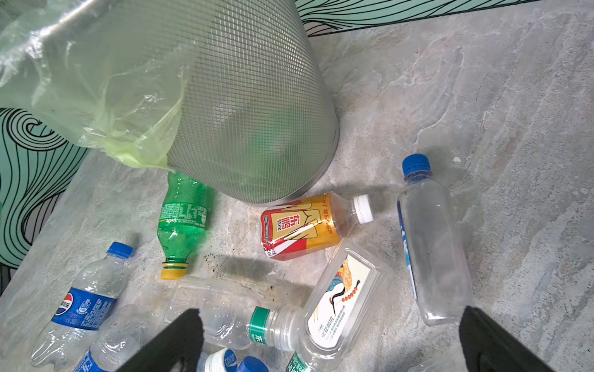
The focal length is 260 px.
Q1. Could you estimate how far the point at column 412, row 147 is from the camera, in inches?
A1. The camera is 13.0 in from the point at column 412, row 147.

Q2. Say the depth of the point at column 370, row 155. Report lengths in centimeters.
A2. Somewhere near 35.5 cm.

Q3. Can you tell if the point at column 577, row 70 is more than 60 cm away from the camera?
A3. no

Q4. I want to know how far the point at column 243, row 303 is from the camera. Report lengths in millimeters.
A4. Roughly 299 mm from the viewpoint.

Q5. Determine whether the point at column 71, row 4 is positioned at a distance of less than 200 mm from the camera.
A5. yes

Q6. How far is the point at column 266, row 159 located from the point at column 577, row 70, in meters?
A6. ~0.390 m

